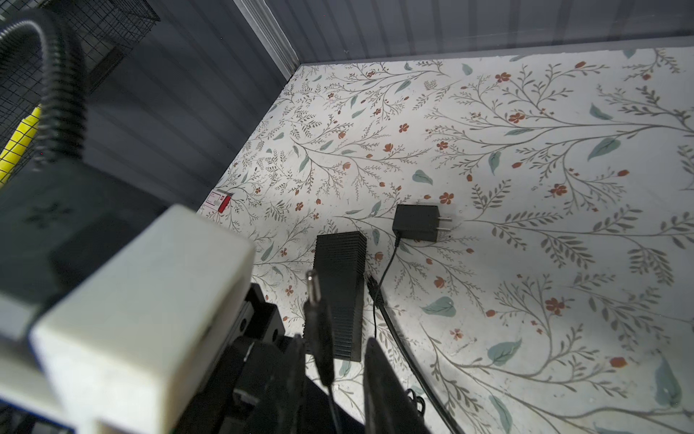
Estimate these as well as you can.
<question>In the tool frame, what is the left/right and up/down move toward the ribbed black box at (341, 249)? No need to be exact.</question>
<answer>12 mm right; 98 mm down.</answer>
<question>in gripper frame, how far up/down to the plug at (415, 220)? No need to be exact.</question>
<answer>51 mm down.</answer>
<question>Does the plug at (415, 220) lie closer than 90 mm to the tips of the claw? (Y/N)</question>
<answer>N.</answer>
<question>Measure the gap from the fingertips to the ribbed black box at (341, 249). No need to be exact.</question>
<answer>227 mm.</answer>
